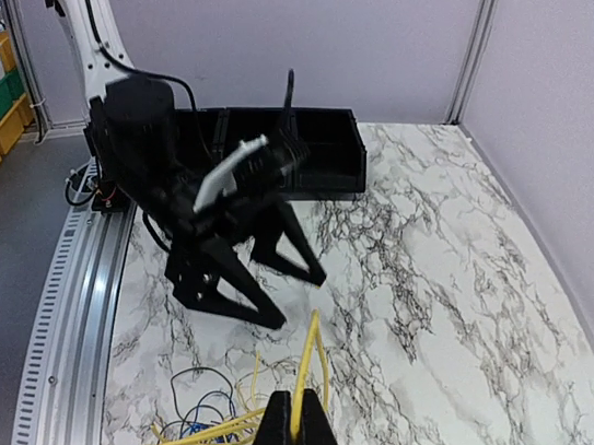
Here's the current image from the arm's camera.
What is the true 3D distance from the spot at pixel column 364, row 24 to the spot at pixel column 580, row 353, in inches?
29.2 inches
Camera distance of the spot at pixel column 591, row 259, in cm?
49.6 centimetres
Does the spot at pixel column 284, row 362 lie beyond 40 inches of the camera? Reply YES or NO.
NO
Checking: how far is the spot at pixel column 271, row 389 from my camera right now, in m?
0.413 metres
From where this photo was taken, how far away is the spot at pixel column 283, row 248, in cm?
49.7 centimetres
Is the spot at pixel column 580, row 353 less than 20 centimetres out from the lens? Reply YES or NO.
NO
